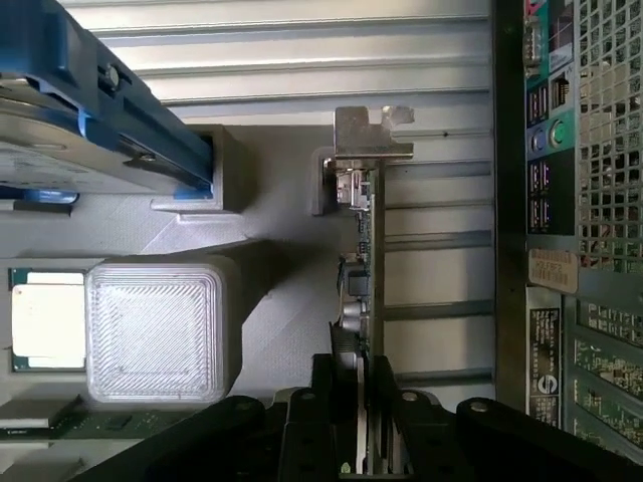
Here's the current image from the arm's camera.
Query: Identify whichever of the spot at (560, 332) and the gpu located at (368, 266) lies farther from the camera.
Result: the spot at (560, 332)
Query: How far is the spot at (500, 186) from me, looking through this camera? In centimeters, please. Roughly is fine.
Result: 21 centimeters
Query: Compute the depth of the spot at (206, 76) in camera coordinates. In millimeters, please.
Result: 220 millimeters
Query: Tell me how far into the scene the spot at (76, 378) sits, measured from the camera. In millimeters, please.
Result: 208 millimeters
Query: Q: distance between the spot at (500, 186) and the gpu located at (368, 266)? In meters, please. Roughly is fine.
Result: 0.10 meters
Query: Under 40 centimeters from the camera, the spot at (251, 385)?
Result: yes
